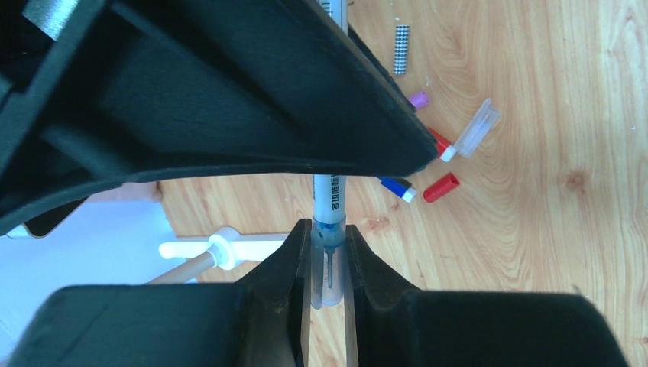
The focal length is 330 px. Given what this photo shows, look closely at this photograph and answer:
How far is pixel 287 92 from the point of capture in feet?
0.260

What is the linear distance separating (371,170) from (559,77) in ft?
0.629

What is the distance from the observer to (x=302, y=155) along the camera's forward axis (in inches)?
3.53

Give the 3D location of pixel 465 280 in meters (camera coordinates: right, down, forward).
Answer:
(0.126, 0.087, 0.303)

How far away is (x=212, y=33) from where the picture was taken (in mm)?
71

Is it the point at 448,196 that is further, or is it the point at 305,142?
the point at 448,196

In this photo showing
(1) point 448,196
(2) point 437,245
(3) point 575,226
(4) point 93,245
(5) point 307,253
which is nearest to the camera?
(5) point 307,253

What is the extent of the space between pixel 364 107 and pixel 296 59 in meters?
0.020

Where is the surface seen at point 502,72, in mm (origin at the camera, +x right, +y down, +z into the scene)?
(119, -79, 226)

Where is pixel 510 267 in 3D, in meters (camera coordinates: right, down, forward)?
(0.151, 0.067, 0.275)

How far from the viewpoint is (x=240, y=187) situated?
0.436 metres

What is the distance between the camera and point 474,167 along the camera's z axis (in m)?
0.261

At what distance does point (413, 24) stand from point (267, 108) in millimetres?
209

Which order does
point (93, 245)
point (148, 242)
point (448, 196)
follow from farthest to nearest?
point (148, 242) → point (93, 245) → point (448, 196)

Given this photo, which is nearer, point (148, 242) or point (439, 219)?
point (439, 219)

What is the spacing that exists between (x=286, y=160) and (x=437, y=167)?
0.700ft

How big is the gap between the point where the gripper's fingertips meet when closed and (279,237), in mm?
274

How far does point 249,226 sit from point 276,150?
38.6 cm

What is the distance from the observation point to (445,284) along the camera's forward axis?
317 mm

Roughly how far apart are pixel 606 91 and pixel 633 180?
6.0cm

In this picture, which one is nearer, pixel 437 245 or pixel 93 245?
pixel 437 245

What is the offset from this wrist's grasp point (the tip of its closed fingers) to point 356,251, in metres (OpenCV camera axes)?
(0.009, 0.002, -0.045)

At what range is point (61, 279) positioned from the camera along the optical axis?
481mm

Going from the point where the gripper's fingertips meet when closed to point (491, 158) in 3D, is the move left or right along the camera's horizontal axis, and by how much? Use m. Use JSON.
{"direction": "right", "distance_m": 0.125}

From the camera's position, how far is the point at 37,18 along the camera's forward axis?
0.067 meters

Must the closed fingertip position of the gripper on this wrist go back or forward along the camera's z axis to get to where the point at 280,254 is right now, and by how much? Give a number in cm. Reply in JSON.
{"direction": "back", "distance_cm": 4.8}

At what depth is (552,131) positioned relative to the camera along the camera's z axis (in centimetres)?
22.3
